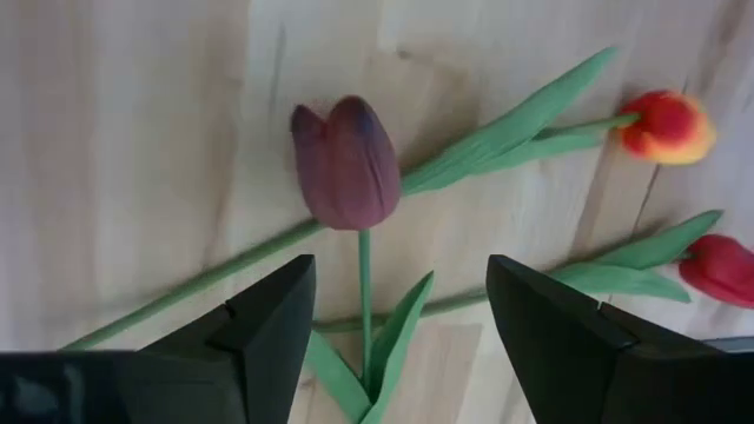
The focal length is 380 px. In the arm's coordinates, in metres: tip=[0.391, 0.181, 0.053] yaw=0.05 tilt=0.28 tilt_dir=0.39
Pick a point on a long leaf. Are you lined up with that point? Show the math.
Long leaf: pixel (396, 333)
Spot straight below the gripper: (375, 231)
Offset right in the picture: about 0.016 m
Offset up in the picture: about -0.060 m
Picture right, in the arm's axes = (cos(yaw), sin(yaw)) = (cos(0.05), sin(0.05)) = (0.999, 0.050)
Picture up, in the arm's axes = (-sin(yaw), cos(yaw)) = (-0.050, 0.999)
Move = offset right * picture right + offset up * picture up = 0.016 * (0.999, 0.050) + (-0.060) * (-0.050, 0.999) = (0.019, -0.059) m
New position = tip + move = (0.391, 0.181) + (0.019, -0.059) = (0.410, 0.122) m
Length of the move = sqrt(0.019^2 + (-0.059)^2) = 0.062 m
Lined up (within 0.02 m)? 0.062 >= 0.02, so no
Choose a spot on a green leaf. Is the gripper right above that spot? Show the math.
Green leaf: pixel (323, 359)
Spot straight below the gripper: (375, 231)
Offset right in the picture: about -0.019 m
Offset up in the picture: about -0.071 m
Picture right, in the arm's axes = (cos(yaw), sin(yaw)) = (cos(0.05), sin(0.05)) = (0.999, 0.050)
Picture up, in the arm's axes = (-sin(yaw), cos(yaw)) = (-0.050, 0.999)
Move = offset right * picture right + offset up * picture up = -0.019 * (0.999, 0.050) + (-0.071) * (-0.050, 0.999) = (-0.015, -0.072) m
New position = tip + move = (0.391, 0.181) + (-0.015, -0.072) = (0.376, 0.109) m
Length of the move = sqrt((-0.015)^2 + (-0.072)^2) = 0.074 m
Lined up (within 0.02 m)? 0.074 >= 0.02, so no
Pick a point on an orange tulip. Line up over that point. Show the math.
Orange tulip: pixel (668, 137)
Spot straight below the gripper: (375, 231)
Offset right in the picture: about 0.150 m
Offset up in the picture: about 0.032 m
Picture right, in the arm's axes = (cos(yaw), sin(yaw)) = (cos(0.05), sin(0.05)) = (0.999, 0.050)
Picture up, in the arm's axes = (-sin(yaw), cos(yaw)) = (-0.050, 0.999)
Move = offset right * picture right + offset up * picture up = 0.150 * (0.999, 0.050) + 0.032 * (-0.050, 0.999) = (0.148, 0.039) m
New position = tip + move = (0.391, 0.181) + (0.148, 0.039) = (0.539, 0.220) m
Length of the move = sqrt(0.148^2 + 0.039^2) = 0.153 m
Lined up to begin with (within 0.02 m)? 0.153 >= 0.02, so no
